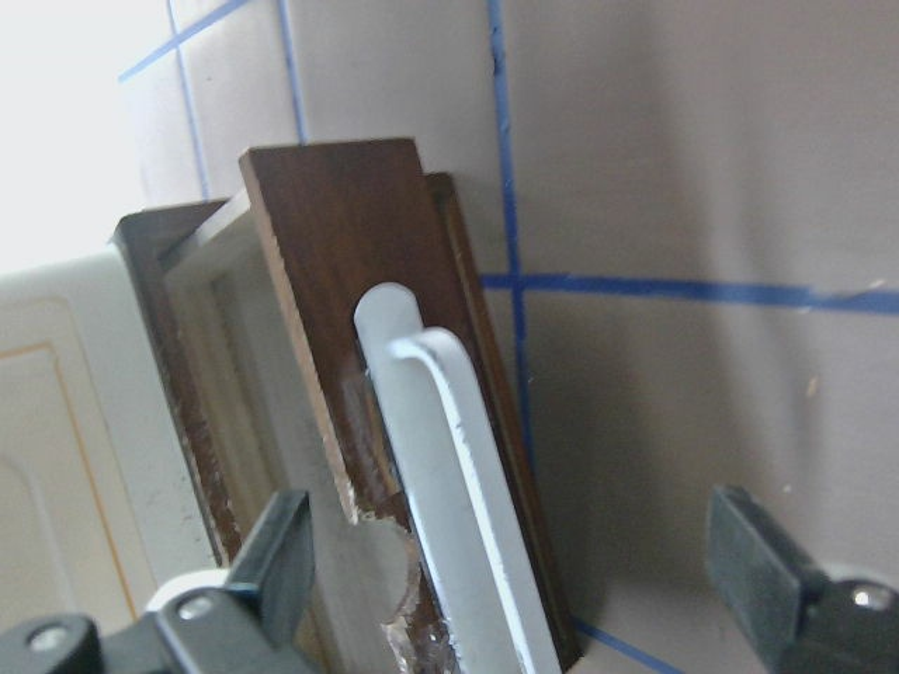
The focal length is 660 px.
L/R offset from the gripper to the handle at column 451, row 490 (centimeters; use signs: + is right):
-1.7
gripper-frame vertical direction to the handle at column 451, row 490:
down
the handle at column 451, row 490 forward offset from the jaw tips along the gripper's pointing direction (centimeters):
9.1
